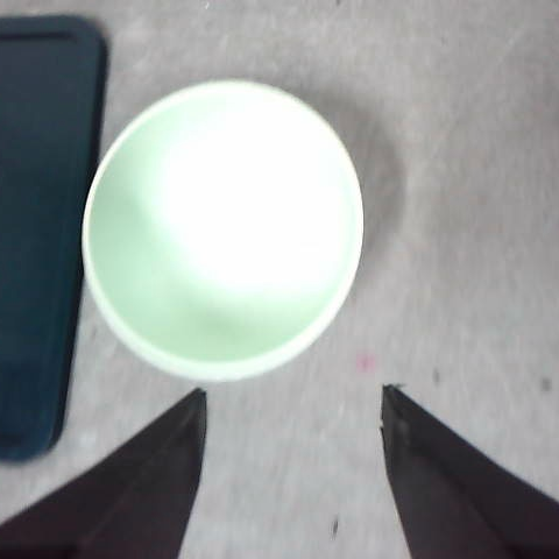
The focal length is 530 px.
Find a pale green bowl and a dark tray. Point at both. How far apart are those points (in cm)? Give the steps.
Pale green bowl: pixel (224, 224), depth ≈ 30.4 cm
Dark tray: pixel (6, 92), depth ≈ 32.9 cm
Offset in the image plane ≈ 16.2 cm
Depth offset = 32.9 − 30.4 = 2.5 cm
Straight-line distance = √(offset in the image plane² + depth offset²) = √(16.2² + 2.5²) = 16.4 cm
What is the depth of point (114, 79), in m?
0.32
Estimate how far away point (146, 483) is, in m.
0.08
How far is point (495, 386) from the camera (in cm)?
27.1
